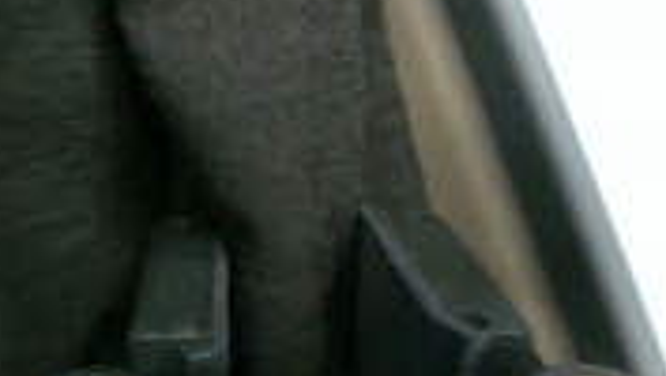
The distance between the lens and the spot at (242, 201) is 0.10 m.
The distance between the lens and the spot at (13, 137) is 0.09 m.
The distance between the lens and the spot at (28, 62) is 0.10 m.
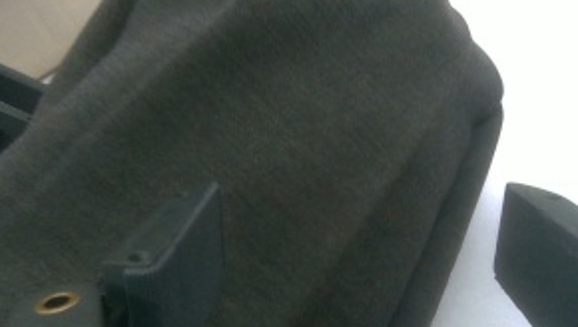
The distance between the lens and the spot at (268, 80) is 0.12 m.
The distance between the lens and the spot at (537, 136) is 0.23 m.
The distance between the lens and the spot at (441, 192) is 0.14 m.
